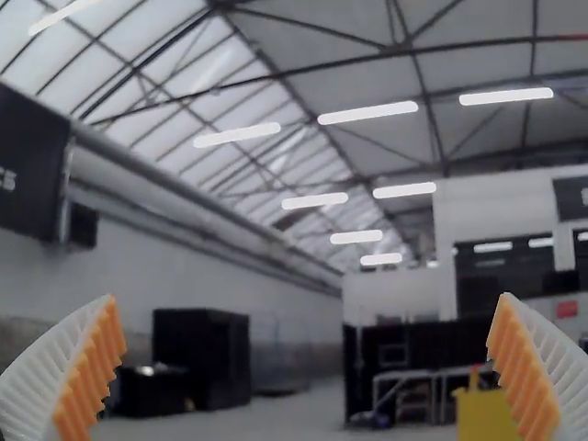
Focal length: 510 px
From where the picture was taken, the spot at 491,220 is about 5.73 m away.
The spot at 354,363 has a depth from the camera of 4.53 m.
A straight line from the spot at 299,206 to the spot at 425,327 would be 5.50 m long.
